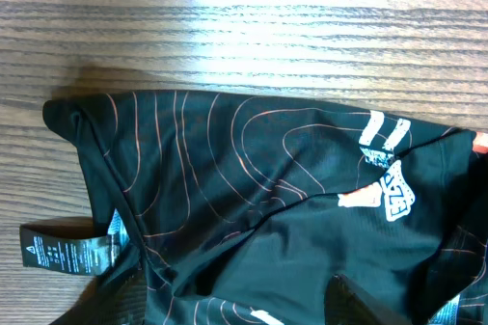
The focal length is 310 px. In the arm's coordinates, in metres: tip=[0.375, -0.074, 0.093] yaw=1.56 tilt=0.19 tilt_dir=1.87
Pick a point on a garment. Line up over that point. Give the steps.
Garment: at (228, 173)
Going straight down, the gripper lands at: (210, 182)
Gap right in the image ≈ 0.009 m
Gap up in the image ≈ 0.005 m
Image right, in the arm's axes = (cos(yaw), sin(yaw)) = (cos(1.56), sin(1.56)) = (0.011, 1.000)
Image up, in the arm's axes = (-sin(yaw), cos(yaw)) = (-1.000, 0.011)
Move = gap right × image right + gap up × image up = 0.009 × (0.011, 1.000) + 0.005 × (-1.000, 0.011) = (-0.005, 0.009) m
Goal = tip + move = (0.375, -0.074) + (-0.005, 0.009) = (0.370, -0.065) m
Distance to move = √((-0.005)² + 0.009²) = 0.010 m
Already lined up (within 0.02 m)? 0.010 < 0.02, so yes
